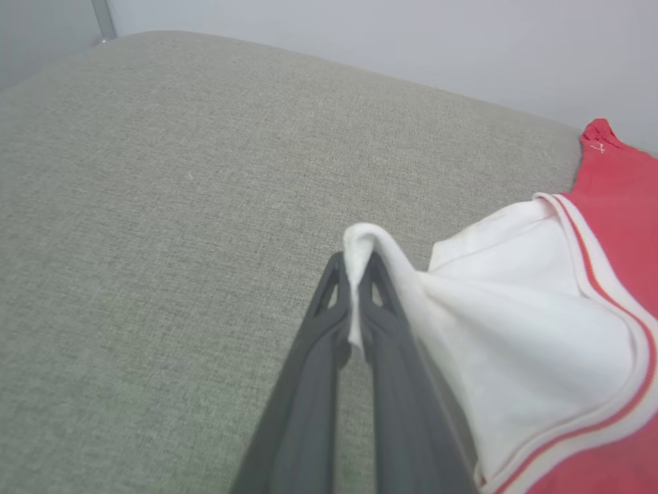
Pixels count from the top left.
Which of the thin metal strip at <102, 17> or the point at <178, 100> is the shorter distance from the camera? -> The point at <178, 100>
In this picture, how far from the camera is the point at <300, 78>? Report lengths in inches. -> 13.0in
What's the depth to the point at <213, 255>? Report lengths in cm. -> 18.7cm
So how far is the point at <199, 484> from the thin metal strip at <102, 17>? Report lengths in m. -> 0.722m
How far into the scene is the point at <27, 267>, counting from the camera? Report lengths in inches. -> 7.0in
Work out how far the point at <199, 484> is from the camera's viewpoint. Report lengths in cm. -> 13.2cm
